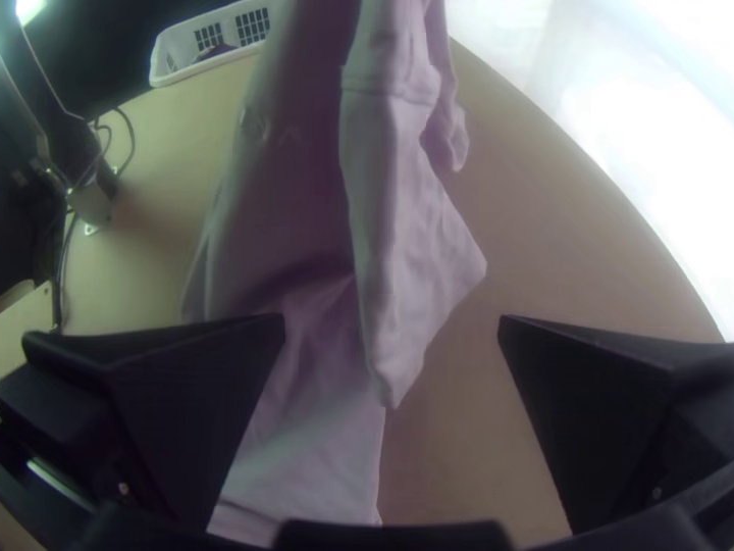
point (589,430) distance from lens: 5.8 cm
point (624,105) behind point (310,345) (depth): 20.8 cm
camera range to point (493,320): 31.8 cm
point (488,109) depth: 45.8 cm
distance between point (488,109) and point (624,105): 33.7 cm
point (434,474) depth from viewpoint: 25.9 cm
depth to point (122,228): 37.3 cm
line length point (310,345) to point (589,430): 24.4 cm
